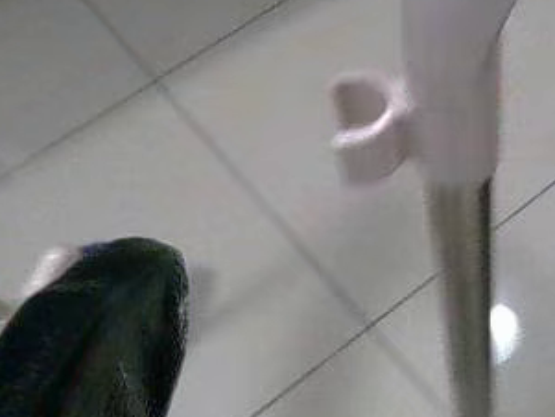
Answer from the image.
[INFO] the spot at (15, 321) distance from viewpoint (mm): 74
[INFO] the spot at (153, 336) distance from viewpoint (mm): 89
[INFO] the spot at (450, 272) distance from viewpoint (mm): 244
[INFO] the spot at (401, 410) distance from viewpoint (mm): 800
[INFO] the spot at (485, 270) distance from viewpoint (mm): 245
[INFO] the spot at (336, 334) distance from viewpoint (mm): 871
